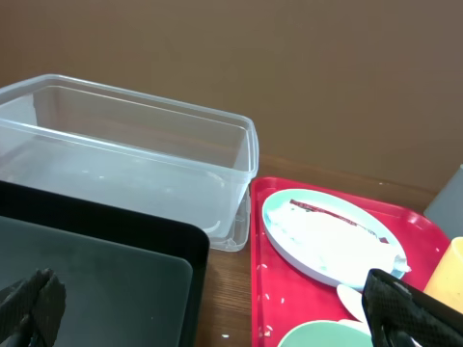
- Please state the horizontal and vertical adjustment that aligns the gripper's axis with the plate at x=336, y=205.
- Right: 0.187 m, down: 0.181 m.
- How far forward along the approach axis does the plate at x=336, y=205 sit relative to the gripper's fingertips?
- 0.337 m.
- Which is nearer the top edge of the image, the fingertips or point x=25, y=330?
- The fingertips.
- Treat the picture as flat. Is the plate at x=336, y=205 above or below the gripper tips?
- Above.
